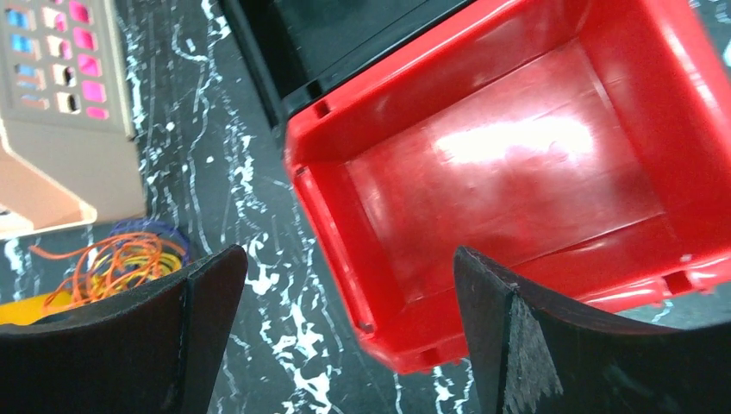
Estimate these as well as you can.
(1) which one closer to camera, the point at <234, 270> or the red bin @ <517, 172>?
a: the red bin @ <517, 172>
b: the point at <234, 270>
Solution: b
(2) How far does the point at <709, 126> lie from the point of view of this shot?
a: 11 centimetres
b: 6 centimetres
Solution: a
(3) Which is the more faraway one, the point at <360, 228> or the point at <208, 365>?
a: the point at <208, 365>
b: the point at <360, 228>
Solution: b
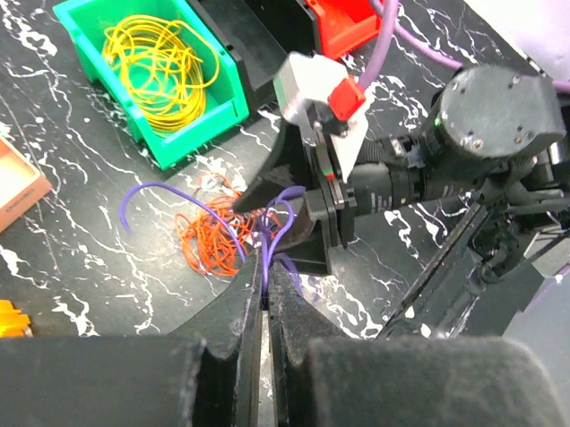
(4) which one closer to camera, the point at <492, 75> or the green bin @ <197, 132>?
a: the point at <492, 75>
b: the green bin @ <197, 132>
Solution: a
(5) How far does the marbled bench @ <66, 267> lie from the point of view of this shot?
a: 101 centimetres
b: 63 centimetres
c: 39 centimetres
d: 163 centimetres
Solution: c
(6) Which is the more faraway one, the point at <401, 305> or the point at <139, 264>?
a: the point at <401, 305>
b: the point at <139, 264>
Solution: a
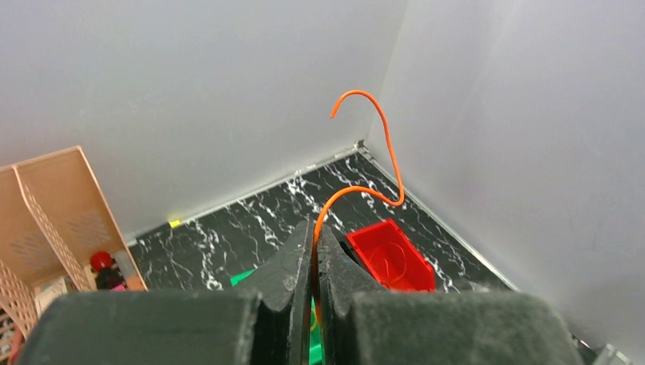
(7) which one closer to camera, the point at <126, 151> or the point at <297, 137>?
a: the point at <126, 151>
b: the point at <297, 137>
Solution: a
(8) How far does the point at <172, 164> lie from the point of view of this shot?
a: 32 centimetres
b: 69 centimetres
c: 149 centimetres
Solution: b
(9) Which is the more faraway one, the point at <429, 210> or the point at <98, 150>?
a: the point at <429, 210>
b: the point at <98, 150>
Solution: a
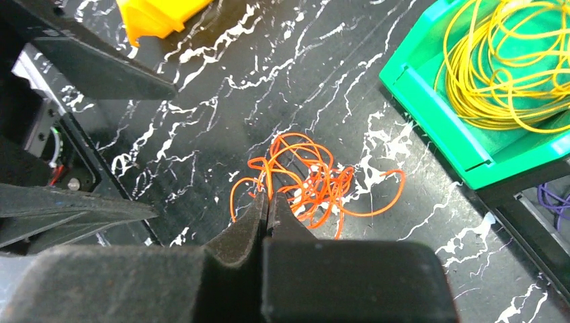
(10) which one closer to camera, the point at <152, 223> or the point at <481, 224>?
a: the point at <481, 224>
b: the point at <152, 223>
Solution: a
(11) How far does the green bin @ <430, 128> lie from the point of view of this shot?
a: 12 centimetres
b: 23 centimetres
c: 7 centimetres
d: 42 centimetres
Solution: b
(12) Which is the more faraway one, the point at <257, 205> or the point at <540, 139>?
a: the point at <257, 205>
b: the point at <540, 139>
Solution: b
